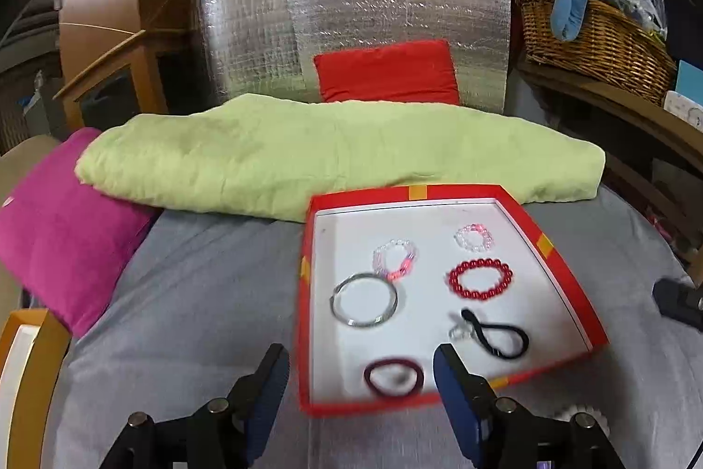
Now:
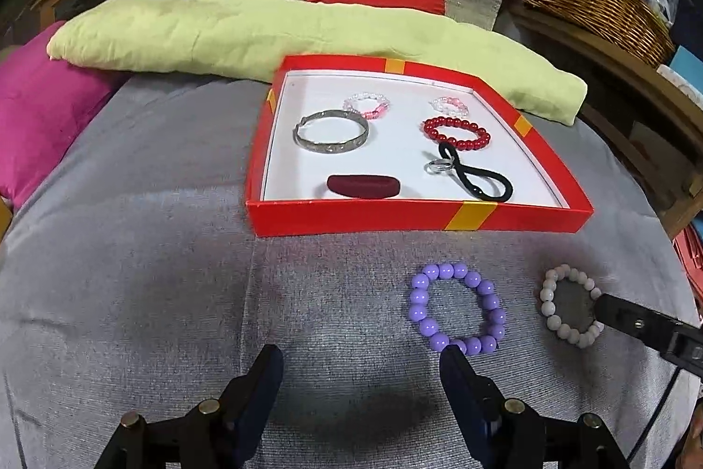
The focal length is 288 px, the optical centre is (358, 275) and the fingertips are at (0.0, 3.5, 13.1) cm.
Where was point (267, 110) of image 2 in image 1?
[303, 286]
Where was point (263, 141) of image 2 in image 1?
[304, 326]
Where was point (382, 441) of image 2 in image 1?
out of view
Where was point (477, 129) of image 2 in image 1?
[500, 265]
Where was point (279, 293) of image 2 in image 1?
[333, 468]
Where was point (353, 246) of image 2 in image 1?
[389, 425]
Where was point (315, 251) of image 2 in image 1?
[359, 430]
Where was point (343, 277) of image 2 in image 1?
[380, 455]
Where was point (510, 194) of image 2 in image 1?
[526, 348]
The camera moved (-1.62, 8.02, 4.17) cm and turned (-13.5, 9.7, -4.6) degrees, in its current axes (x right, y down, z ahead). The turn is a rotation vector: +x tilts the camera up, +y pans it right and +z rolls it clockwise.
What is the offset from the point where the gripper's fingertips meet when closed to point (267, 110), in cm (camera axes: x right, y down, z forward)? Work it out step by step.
Match in image 1: (303, 286)
Lens distortion: too large to triangulate
Depth ≈ 19.9 cm
Right of the camera ≈ -7.4 cm
Down from the camera ≈ -13.4 cm
From the fingertips = (right, down, depth) − fingertips = (-7.4, -13.4, 19.9) − (0.0, 3.5, 13.1) = (-7.4, -16.9, 6.8) cm
Between the fingers? no
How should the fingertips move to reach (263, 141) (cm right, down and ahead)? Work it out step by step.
Match in image 1: (304, 326)
Lens distortion: too large to triangulate
Depth ≈ 18.6 cm
Right of the camera ≈ -7.0 cm
Down from the camera ≈ -9.8 cm
From the fingertips = (right, down, depth) − fingertips = (-7.0, -9.8, 18.6) − (0.0, 3.5, 13.1) = (-7.0, -13.3, 5.5) cm
Between the fingers? no
